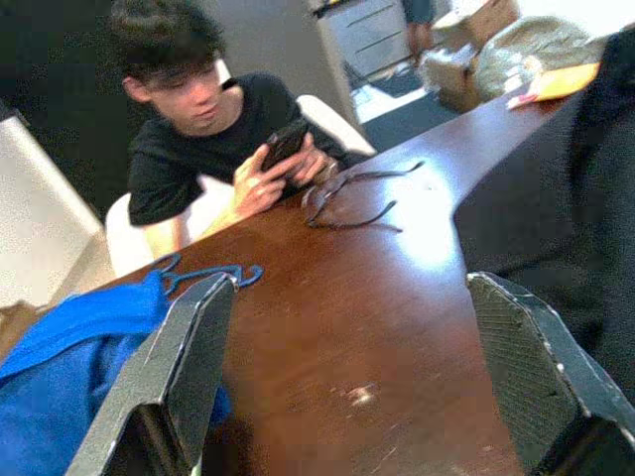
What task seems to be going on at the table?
The gripper seems to be handling clothes, perhaps putting them on or taking them off a hanger.

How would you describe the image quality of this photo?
It is somewhat grainy and soft, with a bright glare on the tabletop.

How far from the camera would you say pixel column 357, row 185 is? A rough figure will do. Use a full sentence.
Looking through the camera, pixel column 357, row 185 is about 62 cm away.

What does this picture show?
A gripper's two dark fingers reach over a shiny brown table with glasses, blue cloth and dark fabric on it, while a person in a black T-shirt sits across from it using a phone.

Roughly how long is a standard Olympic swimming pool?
An Olympic swimming pool is 50 metres long.

How far apart are the point at column 206, row 153 and pixel column 154, row 458 in real space, point to point? A rough figure will do. Use a full sentence.
The distance from the point at column 206, row 153 to pixel column 154, row 458 is 79 cm.

